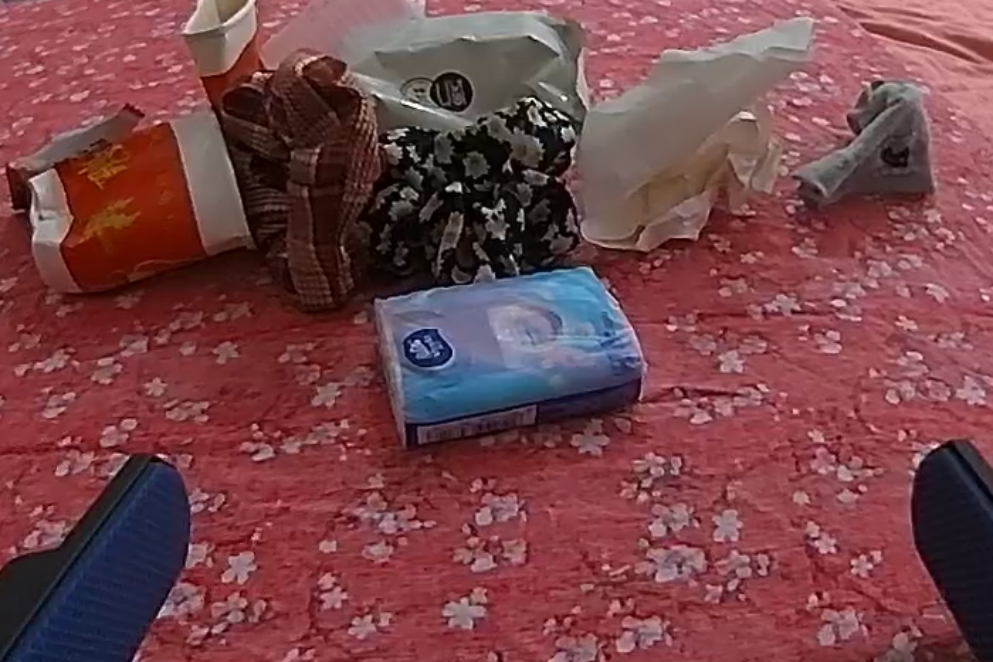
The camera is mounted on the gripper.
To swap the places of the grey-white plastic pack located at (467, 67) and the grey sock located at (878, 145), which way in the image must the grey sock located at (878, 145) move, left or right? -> left
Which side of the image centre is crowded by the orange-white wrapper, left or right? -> left
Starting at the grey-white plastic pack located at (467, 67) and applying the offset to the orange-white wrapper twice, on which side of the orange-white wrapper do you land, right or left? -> left
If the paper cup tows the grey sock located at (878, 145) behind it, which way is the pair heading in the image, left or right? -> left
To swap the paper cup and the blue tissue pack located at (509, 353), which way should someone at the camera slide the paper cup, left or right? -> right
